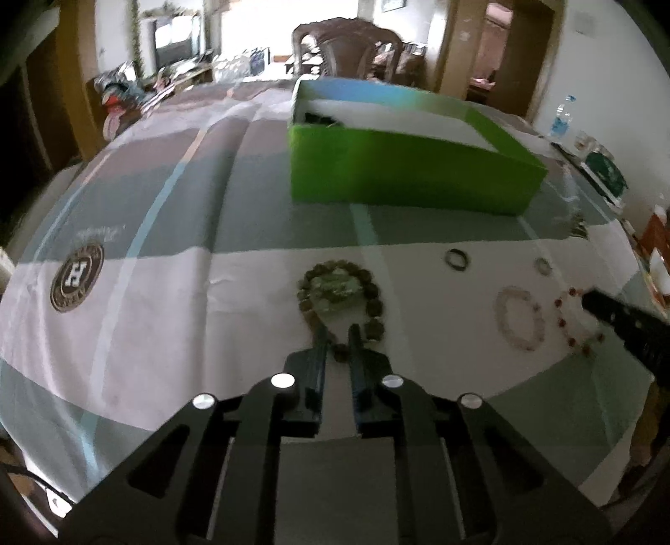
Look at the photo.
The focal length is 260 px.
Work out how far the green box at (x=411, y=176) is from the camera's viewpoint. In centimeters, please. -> 20.8 cm
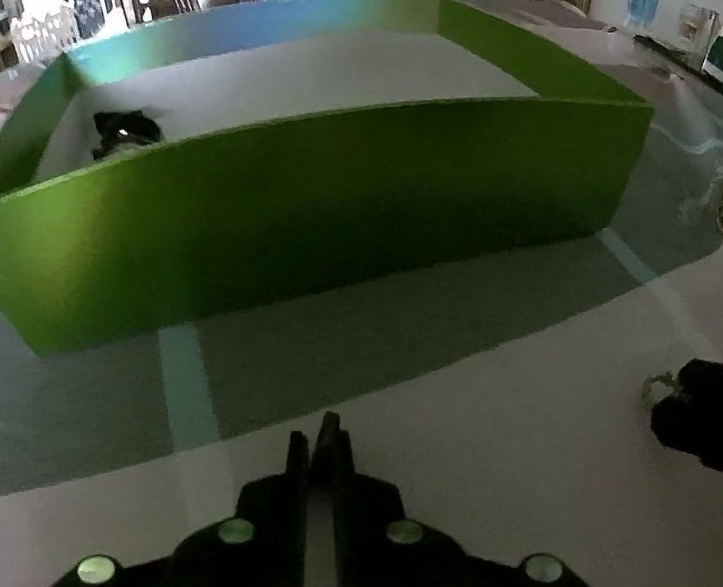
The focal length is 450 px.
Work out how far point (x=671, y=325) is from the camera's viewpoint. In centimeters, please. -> 17.2 cm
